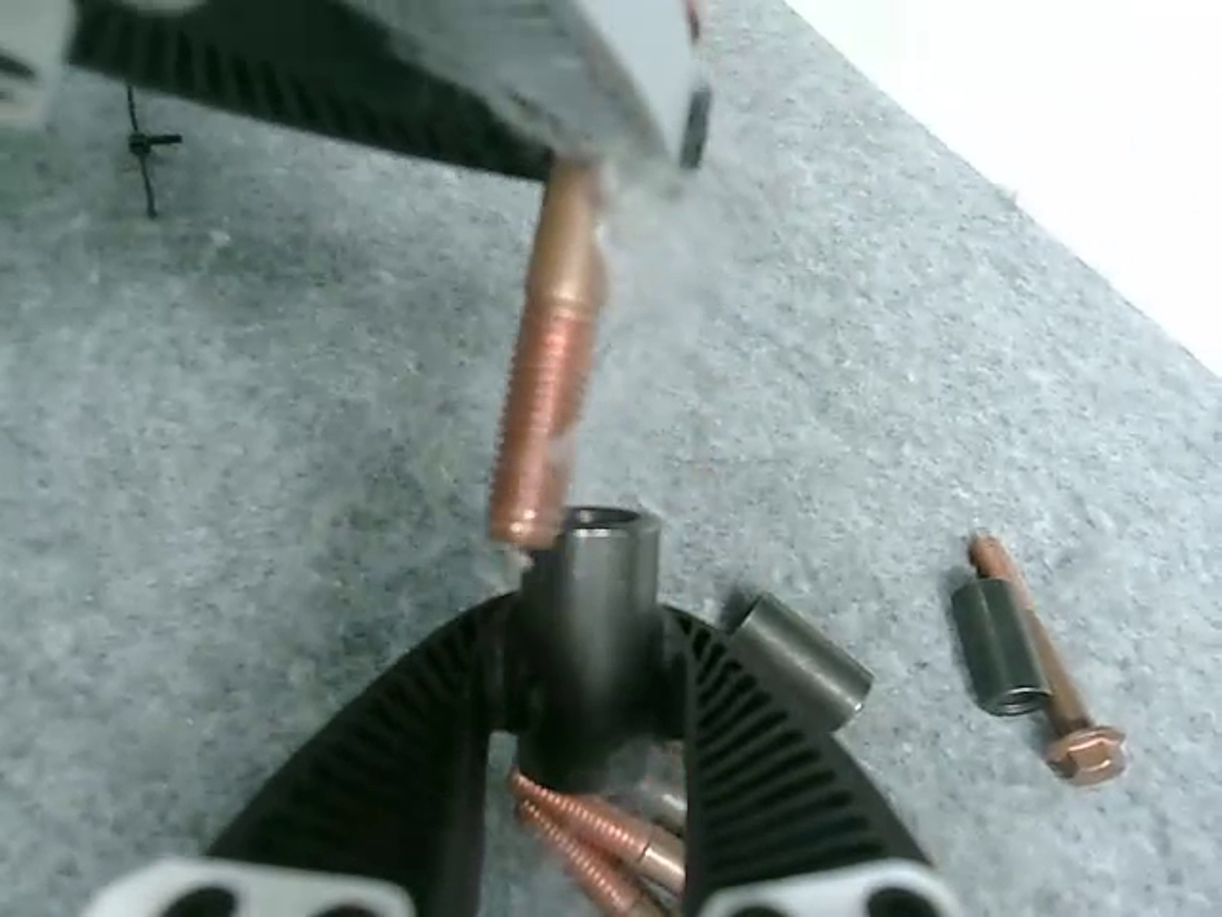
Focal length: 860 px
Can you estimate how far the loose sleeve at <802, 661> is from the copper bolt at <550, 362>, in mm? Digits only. 130
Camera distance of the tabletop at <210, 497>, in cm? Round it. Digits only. 19
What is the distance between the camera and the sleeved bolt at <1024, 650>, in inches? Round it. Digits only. 9
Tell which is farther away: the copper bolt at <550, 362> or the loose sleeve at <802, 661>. loose sleeve
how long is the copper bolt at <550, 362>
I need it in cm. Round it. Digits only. 4
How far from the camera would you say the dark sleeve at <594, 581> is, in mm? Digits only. 112
